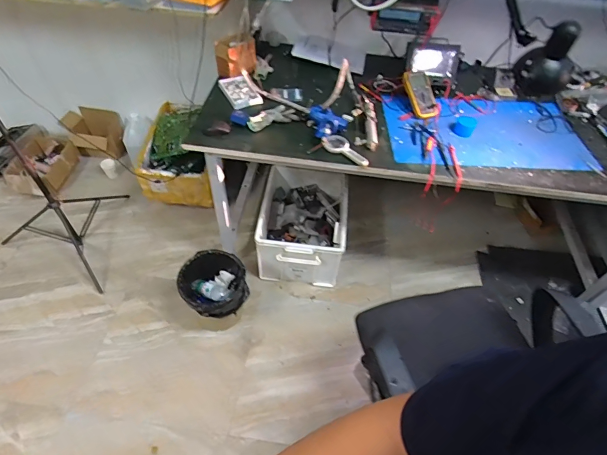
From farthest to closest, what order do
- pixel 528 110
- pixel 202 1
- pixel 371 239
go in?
pixel 371 239 > pixel 528 110 > pixel 202 1

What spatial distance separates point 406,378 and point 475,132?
36.15 inches

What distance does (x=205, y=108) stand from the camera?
4.677ft

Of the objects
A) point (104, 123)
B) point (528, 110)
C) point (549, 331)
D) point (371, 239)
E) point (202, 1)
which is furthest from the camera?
point (104, 123)

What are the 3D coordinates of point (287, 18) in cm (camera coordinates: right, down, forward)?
(-7.1, -90.9, 165.0)

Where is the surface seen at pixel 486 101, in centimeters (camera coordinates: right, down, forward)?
(71.0, -49.1, 147.2)

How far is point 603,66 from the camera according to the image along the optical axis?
4.631ft

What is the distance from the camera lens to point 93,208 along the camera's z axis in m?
1.90

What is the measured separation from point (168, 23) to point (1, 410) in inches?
61.14

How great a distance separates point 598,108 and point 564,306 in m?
0.92

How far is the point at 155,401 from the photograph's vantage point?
1.46m

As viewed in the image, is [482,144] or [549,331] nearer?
[549,331]

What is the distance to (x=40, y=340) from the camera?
5.103ft

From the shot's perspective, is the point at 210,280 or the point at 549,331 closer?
the point at 549,331

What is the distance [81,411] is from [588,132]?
85.41 inches

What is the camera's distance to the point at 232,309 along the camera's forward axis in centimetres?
145.2

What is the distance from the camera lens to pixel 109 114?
2.17 metres

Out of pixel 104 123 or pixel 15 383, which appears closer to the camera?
pixel 15 383

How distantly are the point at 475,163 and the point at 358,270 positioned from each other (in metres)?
0.82

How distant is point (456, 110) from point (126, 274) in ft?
5.45

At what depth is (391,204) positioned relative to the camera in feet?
6.02

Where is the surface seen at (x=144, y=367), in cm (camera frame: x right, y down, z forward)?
(-64.5, 56.6, 153.3)

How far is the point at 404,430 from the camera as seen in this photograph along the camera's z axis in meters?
0.34
